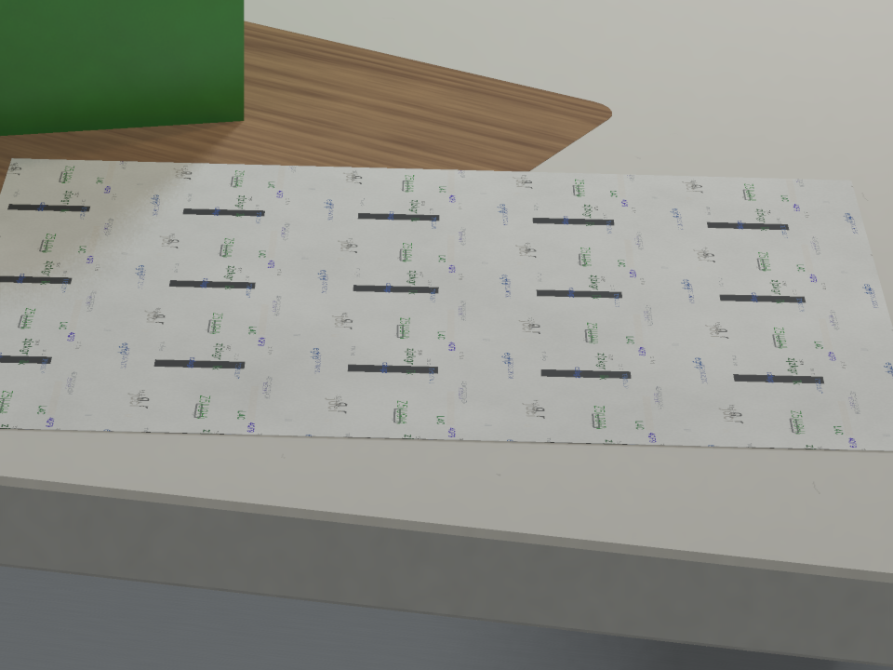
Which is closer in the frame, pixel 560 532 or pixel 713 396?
pixel 560 532

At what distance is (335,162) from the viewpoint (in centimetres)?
117.8

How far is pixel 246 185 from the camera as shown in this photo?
3.791ft

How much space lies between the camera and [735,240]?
3.686ft

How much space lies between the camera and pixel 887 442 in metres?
0.990

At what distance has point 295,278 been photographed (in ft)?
3.561

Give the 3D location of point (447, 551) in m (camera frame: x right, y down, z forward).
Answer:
(0.000, 0.061, 0.938)

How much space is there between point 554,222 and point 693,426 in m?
0.157

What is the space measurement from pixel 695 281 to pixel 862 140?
0.148 m

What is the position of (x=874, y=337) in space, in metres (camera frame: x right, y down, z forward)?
(0.136, 0.001, 1.056)

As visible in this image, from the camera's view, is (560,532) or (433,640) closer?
(560,532)

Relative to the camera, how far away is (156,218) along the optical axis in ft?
3.698

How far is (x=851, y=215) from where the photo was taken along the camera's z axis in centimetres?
114.6

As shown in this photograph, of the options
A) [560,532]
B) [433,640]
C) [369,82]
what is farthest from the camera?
[433,640]

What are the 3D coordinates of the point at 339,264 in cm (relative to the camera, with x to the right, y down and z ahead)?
(-3.6, -2.3, 109.6)

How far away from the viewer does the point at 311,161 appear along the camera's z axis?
3.864 feet

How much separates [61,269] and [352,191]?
11.8cm

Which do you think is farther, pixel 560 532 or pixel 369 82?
pixel 369 82

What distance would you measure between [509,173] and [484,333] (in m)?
0.134

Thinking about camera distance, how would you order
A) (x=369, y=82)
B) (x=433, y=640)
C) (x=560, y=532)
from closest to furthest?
(x=560, y=532)
(x=369, y=82)
(x=433, y=640)

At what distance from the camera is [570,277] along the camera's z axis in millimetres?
1092

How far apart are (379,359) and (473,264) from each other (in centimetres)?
8.0

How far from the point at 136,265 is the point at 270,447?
137mm
